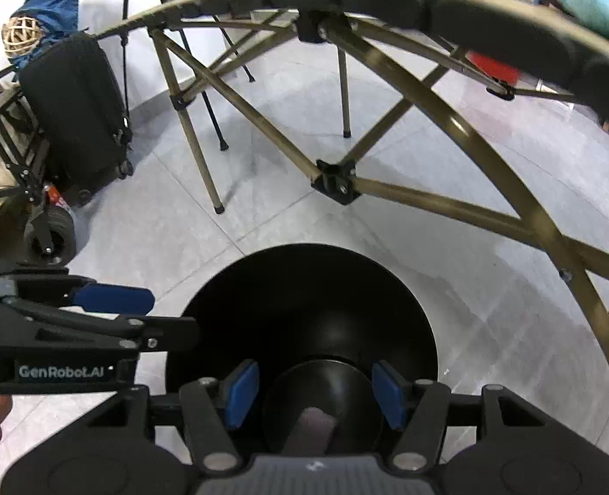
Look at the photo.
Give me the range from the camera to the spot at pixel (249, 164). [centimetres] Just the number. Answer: 87.4
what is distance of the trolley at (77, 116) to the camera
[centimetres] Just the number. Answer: 70.6
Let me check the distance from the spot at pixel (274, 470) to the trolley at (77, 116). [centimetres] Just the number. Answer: 102.4
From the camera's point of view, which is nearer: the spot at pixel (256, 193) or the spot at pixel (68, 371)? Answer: spot at pixel (68, 371)
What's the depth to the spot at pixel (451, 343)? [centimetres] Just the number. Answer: 49.1
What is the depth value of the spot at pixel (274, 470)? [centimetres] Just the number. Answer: 5.0
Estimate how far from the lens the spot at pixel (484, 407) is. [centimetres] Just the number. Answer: 7.0
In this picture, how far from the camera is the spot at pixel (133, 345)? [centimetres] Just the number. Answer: 10.7
